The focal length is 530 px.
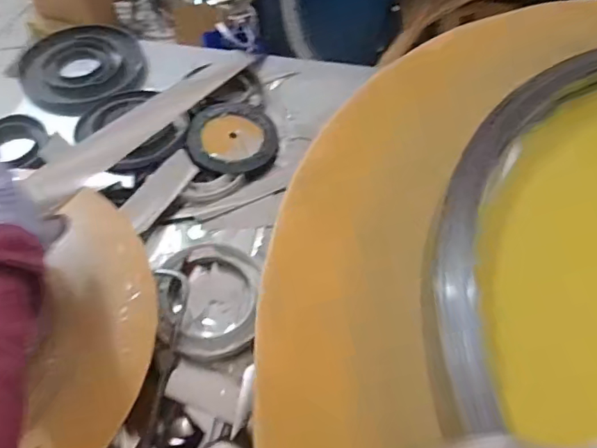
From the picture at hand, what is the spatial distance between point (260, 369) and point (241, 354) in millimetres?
76

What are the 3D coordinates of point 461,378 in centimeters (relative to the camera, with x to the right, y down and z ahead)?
(13.1, 12.6, 46.4)

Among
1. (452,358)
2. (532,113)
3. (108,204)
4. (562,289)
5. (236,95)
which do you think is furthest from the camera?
(562,289)

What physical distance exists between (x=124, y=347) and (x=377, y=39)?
5.018 ft

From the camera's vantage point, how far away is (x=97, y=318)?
49.8 cm

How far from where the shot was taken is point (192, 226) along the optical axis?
63.3 cm

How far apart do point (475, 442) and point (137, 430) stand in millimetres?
291

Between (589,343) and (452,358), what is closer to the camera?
(452,358)

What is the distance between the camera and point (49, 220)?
0.463 meters

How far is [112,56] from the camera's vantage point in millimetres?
792

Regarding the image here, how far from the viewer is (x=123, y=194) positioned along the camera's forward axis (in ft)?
2.024

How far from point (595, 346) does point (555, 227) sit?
17.9cm

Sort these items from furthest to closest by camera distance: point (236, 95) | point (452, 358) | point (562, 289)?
point (562, 289) > point (236, 95) > point (452, 358)

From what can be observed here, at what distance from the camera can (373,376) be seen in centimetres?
48.8

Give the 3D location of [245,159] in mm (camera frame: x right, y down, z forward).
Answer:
(-70, -83, 679)

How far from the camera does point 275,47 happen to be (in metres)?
1.901

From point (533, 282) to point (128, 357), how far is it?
668 mm

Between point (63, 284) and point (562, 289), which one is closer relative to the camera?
point (63, 284)

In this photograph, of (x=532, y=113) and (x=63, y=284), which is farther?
(x=532, y=113)

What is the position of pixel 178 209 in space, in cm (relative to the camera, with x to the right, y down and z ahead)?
(-14.9, -1.8, 64.0)

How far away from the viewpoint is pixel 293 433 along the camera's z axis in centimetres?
45.2

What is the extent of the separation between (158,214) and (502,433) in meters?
0.413

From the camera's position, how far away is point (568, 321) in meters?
0.859
